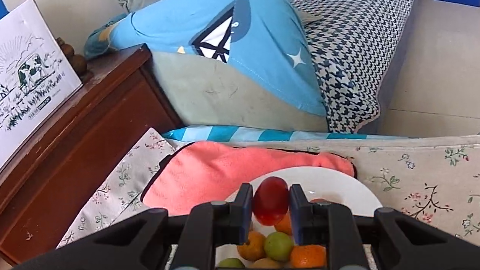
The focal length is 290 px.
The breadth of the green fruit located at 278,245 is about 2.7 cm.
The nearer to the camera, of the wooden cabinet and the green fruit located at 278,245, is the green fruit.
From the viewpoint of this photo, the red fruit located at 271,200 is 12.9 cm away.
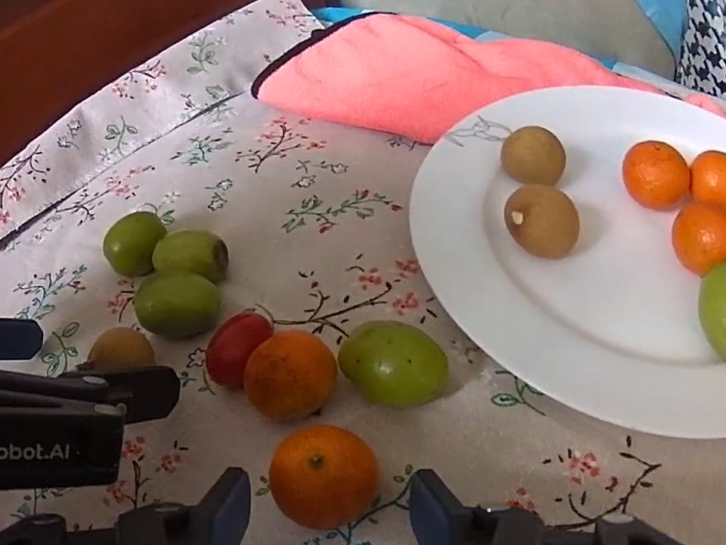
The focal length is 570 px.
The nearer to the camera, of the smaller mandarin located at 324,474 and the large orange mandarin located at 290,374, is the smaller mandarin.
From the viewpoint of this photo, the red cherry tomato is 20.3 cm away.
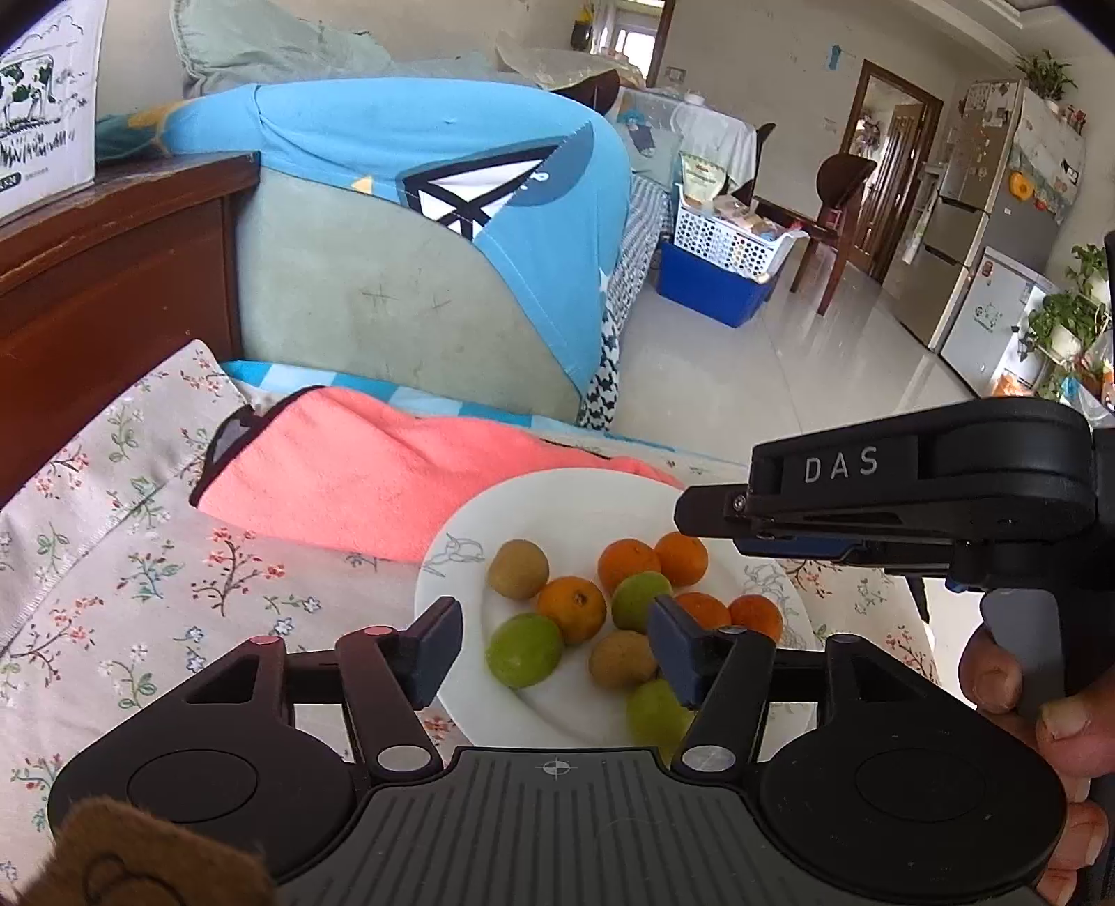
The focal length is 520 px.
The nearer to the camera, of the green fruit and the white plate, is the green fruit.
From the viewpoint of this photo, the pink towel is 27.1 cm away.
